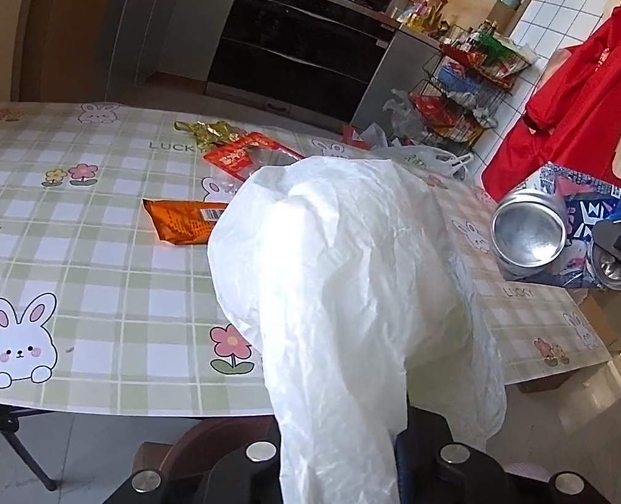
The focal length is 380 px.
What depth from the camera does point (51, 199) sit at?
0.38 metres

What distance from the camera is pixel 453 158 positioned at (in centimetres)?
161.9

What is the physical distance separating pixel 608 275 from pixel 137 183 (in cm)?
51.5

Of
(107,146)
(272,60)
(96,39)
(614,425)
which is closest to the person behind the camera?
(107,146)

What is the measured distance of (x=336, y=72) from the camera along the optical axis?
6.795 ft

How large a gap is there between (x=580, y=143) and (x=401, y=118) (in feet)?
3.52

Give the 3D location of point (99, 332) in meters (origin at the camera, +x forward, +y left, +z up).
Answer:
(0.289, 0.186, -0.065)

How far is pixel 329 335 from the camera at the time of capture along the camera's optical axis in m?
0.09

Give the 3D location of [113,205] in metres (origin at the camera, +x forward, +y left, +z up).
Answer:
(0.413, 0.238, 0.058)

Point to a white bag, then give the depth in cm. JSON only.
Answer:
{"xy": [348, 292], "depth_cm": 9.4}

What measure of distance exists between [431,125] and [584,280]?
166.0 centimetres

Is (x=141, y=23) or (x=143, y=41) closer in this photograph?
(x=141, y=23)

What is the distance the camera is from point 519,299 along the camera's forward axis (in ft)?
1.93

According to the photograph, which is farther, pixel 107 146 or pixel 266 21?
pixel 266 21

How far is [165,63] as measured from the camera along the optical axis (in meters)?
1.94

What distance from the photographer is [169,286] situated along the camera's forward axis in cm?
35.5

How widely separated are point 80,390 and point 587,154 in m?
1.17

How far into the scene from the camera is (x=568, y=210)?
8.43 inches
